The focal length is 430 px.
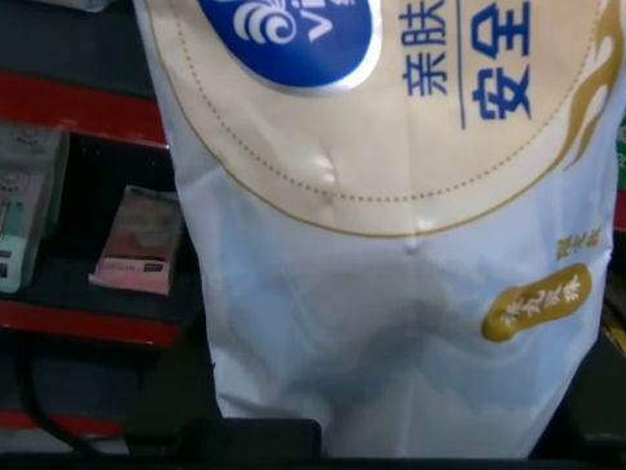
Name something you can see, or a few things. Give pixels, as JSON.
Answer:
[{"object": "blue emblem", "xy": [303, 39]}]

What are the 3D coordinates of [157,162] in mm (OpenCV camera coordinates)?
(-290, -135, 810)

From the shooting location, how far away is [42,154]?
714 millimetres

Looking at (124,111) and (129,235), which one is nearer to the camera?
(124,111)

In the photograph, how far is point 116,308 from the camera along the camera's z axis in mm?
688

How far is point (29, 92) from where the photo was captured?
37.0cm

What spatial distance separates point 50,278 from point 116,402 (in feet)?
1.329

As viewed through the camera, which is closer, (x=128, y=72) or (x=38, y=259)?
(x=128, y=72)

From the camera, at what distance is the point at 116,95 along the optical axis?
36.9 centimetres

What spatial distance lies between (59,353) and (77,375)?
0.230ft

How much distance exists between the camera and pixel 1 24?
1.317ft

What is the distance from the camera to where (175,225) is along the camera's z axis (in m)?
0.759

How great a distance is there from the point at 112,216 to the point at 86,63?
0.458m

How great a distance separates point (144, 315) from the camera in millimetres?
688

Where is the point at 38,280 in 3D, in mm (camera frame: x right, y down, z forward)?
(-435, 72, 699)

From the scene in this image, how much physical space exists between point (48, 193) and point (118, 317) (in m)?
0.236

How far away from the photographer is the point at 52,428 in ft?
3.115

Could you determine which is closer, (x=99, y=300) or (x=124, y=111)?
(x=124, y=111)
